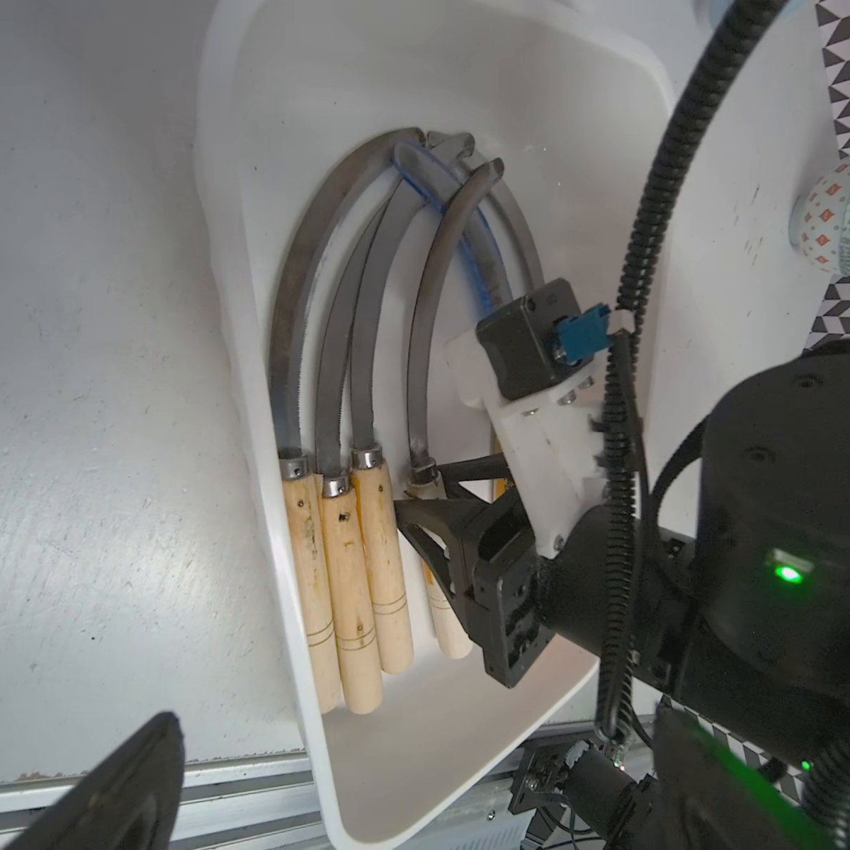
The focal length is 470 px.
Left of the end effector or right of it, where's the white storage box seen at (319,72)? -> Left.
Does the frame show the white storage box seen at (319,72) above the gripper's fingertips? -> Yes.
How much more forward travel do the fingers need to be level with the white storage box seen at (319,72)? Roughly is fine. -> ~0.18 m.
